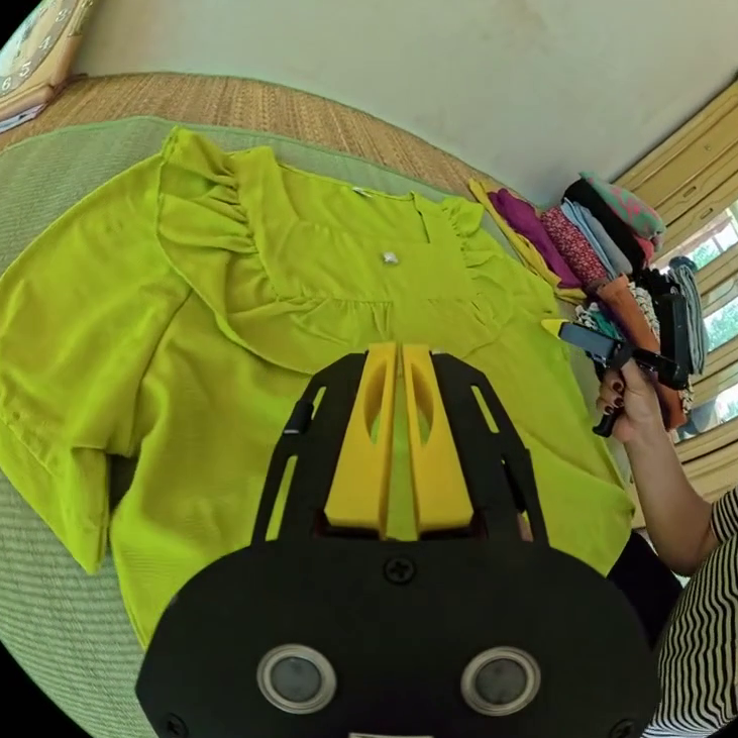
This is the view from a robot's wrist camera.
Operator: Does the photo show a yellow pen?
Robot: No
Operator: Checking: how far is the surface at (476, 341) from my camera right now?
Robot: About 0.332 m
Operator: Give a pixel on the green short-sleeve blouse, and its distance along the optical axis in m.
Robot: (244, 308), 0.204 m
